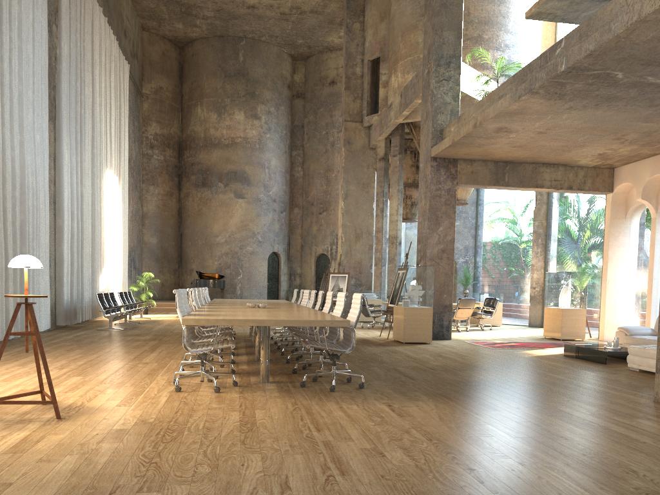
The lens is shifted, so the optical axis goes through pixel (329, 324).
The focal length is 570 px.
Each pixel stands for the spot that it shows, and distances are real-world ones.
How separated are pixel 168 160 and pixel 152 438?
23075mm

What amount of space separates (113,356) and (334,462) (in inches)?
226

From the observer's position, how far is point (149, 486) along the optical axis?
301cm

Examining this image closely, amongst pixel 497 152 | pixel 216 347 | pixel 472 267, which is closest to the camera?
pixel 216 347

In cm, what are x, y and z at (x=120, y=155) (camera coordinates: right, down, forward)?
(-683, -552, 1850)

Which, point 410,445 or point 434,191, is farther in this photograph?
point 434,191

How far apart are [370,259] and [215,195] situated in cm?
896

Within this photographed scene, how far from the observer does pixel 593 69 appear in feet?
23.1

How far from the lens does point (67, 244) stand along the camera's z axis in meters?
12.9

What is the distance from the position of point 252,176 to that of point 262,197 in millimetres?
982

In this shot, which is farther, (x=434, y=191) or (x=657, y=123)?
(x=434, y=191)

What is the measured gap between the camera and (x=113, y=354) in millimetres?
8467

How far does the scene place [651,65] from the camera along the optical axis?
22.5 feet

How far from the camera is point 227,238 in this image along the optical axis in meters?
24.5

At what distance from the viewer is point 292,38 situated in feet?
78.7

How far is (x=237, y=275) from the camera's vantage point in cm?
2460

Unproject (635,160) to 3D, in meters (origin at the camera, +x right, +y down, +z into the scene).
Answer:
(6.37, -3.40, 11.80)

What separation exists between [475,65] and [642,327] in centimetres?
850

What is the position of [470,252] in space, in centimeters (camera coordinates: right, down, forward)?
(471, -238, 1894)

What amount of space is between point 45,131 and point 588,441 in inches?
453

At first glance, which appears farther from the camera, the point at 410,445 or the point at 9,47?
the point at 9,47

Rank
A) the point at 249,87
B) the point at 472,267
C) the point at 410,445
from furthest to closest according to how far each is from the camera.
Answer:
the point at 249,87 → the point at 472,267 → the point at 410,445

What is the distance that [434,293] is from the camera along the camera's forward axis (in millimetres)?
12106
